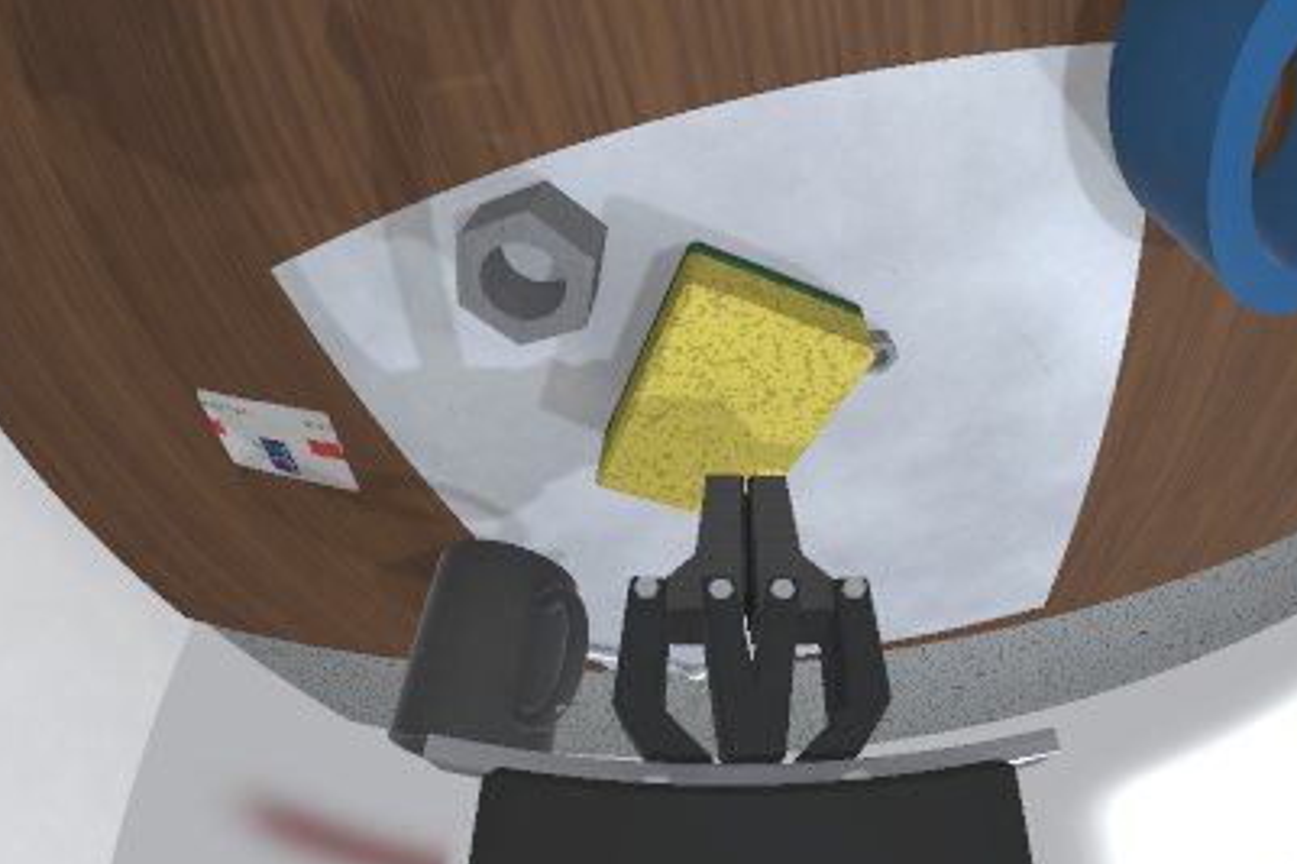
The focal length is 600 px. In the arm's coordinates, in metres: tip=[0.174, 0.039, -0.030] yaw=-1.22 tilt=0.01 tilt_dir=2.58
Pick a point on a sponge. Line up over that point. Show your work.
Sponge: at (729, 380)
Where the gripper would land: (741, 405)
Error right in the picture ~ -0.004 m
Error up in the picture ~ 0.010 m
Picture right, in the arm's axes = (cos(yaw), sin(yaw)) = (cos(-1.22), sin(-1.22)) = (0.344, -0.939)
Picture up, in the arm's axes = (-sin(yaw), cos(yaw)) = (0.939, 0.344)
Move = error right * picture right + error up * picture up = -0.004 * (0.344, -0.939) + 0.010 * (0.939, 0.344) = (0.008, 0.007) m
New position = tip + move = (0.174, 0.039) + (0.008, 0.007) = (0.182, 0.046) m
Distance to move = sqrt(0.008**2 + 0.007**2) = 0.011 m
Lined up before the move (within 0.02 m)? 0.011 < 0.02, so yes
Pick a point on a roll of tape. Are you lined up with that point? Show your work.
Roll of tape: at (1214, 92)
Where the gripper would land: (741, 405)
Error right in the picture ~ 0.100 m
Error up in the picture ~ 0.113 m
Picture right, in the arm's axes = (cos(yaw), sin(yaw)) = (cos(-1.22), sin(-1.22)) = (0.344, -0.939)
Picture up, in the arm's axes = (-sin(yaw), cos(yaw)) = (0.939, 0.344)
Move = error right * picture right + error up * picture up = 0.100 * (0.344, -0.939) + 0.113 * (0.939, 0.344) = (0.141, -0.055) m
New position = tip + move = (0.174, 0.039) + (0.141, -0.055) = (0.315, -0.016) m
Distance to move = sqrt(0.141**2 + (-0.055)**2) = 0.151 m
Lined up (within 0.02 m)? 0.151 >= 0.02, so no
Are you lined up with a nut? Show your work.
Nut: at (515, 292)
Where the gripper would land: (741, 405)
Error right in the picture ~ -0.068 m
Error up in the picture ~ 0.028 m
Picture right, in the arm's axes = (cos(yaw), sin(yaw)) = (cos(-1.22), sin(-1.22)) = (0.344, -0.939)
Picture up, in the arm's axes = (-sin(yaw), cos(yaw)) = (0.939, 0.344)
Move = error right * picture right + error up * picture up = -0.068 * (0.344, -0.939) + 0.028 * (0.939, 0.344) = (0.003, 0.073) m
New position = tip + move = (0.174, 0.039) + (0.003, 0.073) = (0.177, 0.112) m
Distance to move = sqrt(0.003**2 + 0.073**2) = 0.073 m
Lined up (within 0.02 m)? 0.073 >= 0.02, so no
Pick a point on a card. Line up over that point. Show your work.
Card: at (279, 438)
Where the gripper would land: (741, 405)
Error right in the picture ~ -0.213 m
Error up in the picture ~ -0.059 m
Picture right, in the arm's axes = (cos(yaw), sin(yaw)) = (cos(-1.22), sin(-1.22)) = (0.344, -0.939)
Picture up, in the arm's axes = (-sin(yaw), cos(yaw)) = (0.939, 0.344)
Move = error right * picture right + error up * picture up = -0.213 * (0.344, -0.939) + (-0.059) * (0.939, 0.344) = (-0.129, 0.180) m
New position = tip + move = (0.174, 0.039) + (-0.129, 0.180) = (0.045, 0.219) m
Distance to move = sqrt((-0.129)**2 + 0.180**2) = 0.221 m
Lined up before the move (within 0.02 m)? 0.221 >= 0.02, so no
